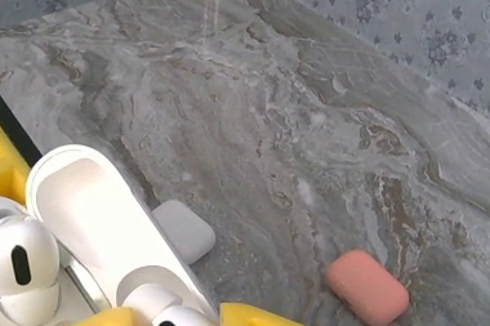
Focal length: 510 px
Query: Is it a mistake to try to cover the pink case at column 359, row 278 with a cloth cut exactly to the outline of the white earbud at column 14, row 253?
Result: yes
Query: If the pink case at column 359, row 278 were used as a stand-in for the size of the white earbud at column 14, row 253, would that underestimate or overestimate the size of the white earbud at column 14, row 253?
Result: overestimate
